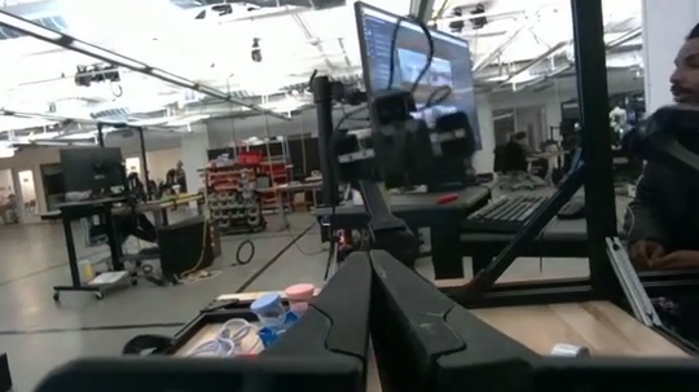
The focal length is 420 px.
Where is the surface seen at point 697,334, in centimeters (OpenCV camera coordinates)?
(57.1, 22.8, 71.1)

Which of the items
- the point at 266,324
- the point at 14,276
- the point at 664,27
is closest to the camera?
the point at 266,324

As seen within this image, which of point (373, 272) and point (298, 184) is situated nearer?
point (373, 272)

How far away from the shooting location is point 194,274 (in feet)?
13.702

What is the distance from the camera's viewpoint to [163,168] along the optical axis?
5.182m

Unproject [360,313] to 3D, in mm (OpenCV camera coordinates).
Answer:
(2, 20, 72)

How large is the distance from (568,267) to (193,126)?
5.094 m

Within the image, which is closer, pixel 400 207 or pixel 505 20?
pixel 400 207

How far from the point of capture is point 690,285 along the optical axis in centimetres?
70.8

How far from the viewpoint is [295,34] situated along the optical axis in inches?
197.57

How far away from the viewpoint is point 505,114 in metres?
4.939

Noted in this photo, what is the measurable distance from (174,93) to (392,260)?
566.8 cm

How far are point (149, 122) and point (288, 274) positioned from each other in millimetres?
2898

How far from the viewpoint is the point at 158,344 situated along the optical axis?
658 millimetres

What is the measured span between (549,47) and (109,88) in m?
5.319

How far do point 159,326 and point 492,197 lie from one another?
2.657 meters

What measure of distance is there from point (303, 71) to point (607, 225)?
15.789ft

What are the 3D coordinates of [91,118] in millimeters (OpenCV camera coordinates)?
(-3260, -980, 5107)

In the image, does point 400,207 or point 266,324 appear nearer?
point 266,324

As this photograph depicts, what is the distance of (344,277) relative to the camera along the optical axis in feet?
0.289

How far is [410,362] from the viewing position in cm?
7.0

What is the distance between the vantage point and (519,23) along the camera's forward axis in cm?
492.0

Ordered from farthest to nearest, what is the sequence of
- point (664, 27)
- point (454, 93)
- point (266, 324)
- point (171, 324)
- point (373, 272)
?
point (664, 27) > point (171, 324) > point (454, 93) > point (266, 324) > point (373, 272)
